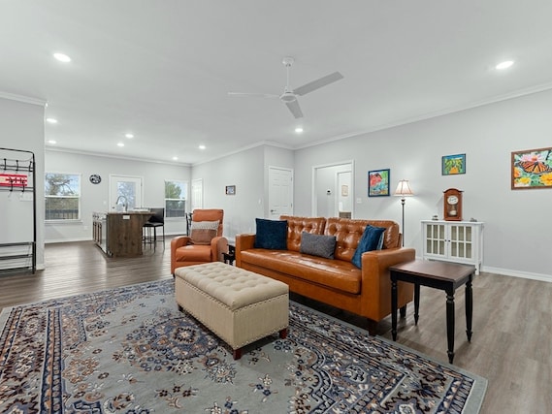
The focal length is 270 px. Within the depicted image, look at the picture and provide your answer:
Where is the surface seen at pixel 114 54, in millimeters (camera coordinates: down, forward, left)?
(-1715, 2919, 1818)

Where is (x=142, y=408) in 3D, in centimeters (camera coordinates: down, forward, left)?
(107, 138, 71)

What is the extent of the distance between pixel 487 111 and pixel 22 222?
765cm

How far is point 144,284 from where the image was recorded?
3.52 metres

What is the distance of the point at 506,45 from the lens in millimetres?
2922

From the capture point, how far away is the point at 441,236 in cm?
469

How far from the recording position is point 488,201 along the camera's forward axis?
4.43 meters

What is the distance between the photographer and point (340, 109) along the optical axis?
4723mm

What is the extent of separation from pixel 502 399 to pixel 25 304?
4106 mm

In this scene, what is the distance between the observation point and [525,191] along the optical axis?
4119mm

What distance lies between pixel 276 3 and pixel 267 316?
101 inches

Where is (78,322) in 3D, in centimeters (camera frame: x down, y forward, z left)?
(105, 235, 181)

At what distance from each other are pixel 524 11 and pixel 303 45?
1.92m

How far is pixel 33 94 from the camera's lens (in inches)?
155

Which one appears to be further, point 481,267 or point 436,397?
point 481,267

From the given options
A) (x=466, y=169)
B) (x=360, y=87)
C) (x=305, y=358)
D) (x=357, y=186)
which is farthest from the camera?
(x=357, y=186)

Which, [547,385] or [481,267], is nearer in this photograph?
[547,385]

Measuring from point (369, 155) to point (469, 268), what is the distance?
4088 mm

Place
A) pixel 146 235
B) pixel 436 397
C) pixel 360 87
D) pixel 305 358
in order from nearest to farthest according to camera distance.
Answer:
pixel 436 397, pixel 305 358, pixel 360 87, pixel 146 235

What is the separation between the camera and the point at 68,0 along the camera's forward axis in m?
2.13

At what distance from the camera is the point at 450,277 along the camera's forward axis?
1.90 m

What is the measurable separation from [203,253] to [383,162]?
13.5ft

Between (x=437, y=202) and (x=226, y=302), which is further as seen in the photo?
(x=437, y=202)
